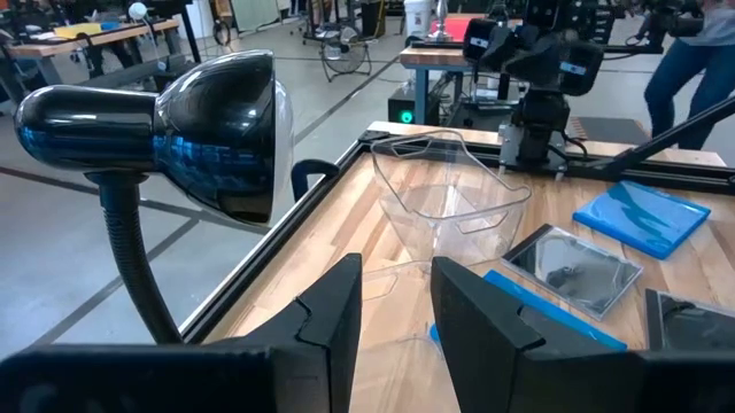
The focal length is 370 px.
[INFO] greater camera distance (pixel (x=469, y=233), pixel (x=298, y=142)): pixel (x=298, y=142)
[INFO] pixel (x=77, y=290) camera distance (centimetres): 175
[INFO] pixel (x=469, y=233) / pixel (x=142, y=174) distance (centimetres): 38
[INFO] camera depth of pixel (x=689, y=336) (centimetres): 42
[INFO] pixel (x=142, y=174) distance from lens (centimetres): 25
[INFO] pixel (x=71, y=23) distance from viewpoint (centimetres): 283
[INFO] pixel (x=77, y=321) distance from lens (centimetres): 159
